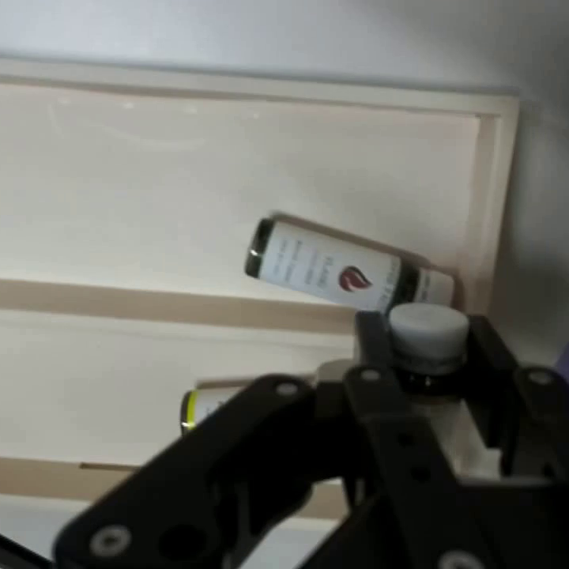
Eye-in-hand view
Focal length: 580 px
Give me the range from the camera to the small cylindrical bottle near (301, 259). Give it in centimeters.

21.6

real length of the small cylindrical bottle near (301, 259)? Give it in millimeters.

78

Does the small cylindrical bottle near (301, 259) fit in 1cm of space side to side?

no

